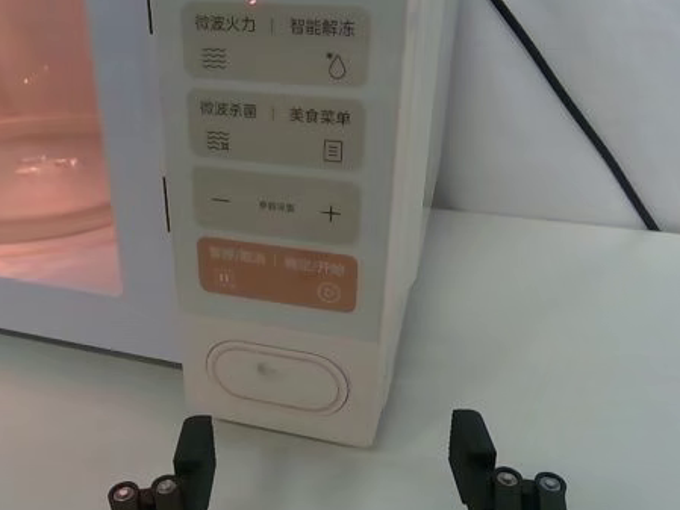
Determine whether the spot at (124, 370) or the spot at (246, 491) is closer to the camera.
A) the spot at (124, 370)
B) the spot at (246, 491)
B)
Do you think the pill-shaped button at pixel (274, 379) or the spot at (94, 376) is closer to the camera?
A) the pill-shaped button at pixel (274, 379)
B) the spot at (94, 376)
A)
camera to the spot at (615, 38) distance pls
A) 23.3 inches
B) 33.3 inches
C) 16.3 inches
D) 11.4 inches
C)
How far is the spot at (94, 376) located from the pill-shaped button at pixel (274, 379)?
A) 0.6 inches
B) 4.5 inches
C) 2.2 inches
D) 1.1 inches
B)
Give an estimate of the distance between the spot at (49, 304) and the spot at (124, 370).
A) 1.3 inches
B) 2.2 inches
B)
